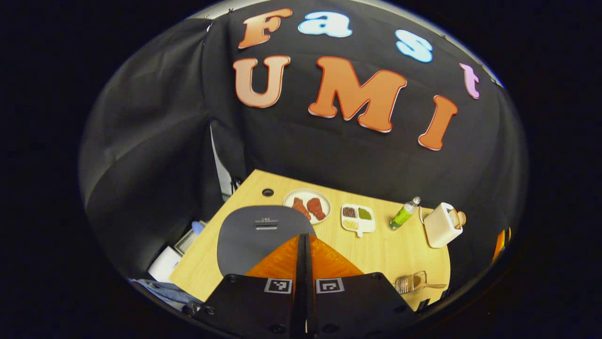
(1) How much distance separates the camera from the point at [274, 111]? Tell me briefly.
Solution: The point at [274, 111] has a depth from the camera of 24.8 inches.
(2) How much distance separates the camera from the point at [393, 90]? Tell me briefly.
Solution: The point at [393, 90] has a depth from the camera of 16.0 inches.
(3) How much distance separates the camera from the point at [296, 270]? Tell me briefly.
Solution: The point at [296, 270] has a depth from the camera of 3.1 inches.
